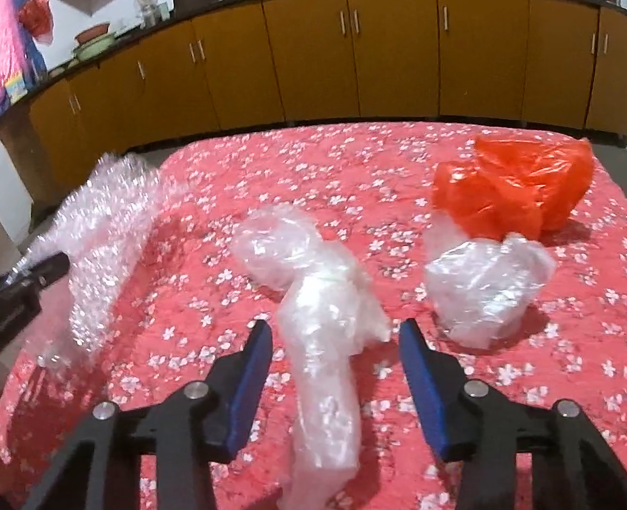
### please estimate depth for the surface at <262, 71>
135 centimeters

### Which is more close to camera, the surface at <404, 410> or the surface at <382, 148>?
the surface at <404, 410>

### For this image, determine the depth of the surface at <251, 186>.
30 centimeters

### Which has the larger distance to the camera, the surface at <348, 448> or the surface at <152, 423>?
the surface at <348, 448>

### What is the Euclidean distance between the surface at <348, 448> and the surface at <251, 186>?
25 centimeters

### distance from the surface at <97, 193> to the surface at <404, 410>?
25 centimeters

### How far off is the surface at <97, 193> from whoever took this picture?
21 centimeters

